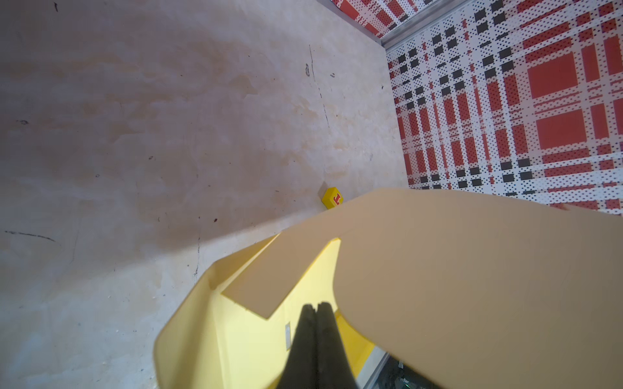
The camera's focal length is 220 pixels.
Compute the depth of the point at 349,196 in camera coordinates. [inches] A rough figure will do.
17in, roughly.
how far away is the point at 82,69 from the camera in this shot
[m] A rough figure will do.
0.19m or so.
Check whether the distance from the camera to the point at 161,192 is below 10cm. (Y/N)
N
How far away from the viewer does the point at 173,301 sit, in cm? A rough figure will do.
It's roughly 21cm from the lens.
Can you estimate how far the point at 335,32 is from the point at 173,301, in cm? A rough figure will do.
Somewhere around 53cm.
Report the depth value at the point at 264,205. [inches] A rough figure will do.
It's roughly 12in from the lens.
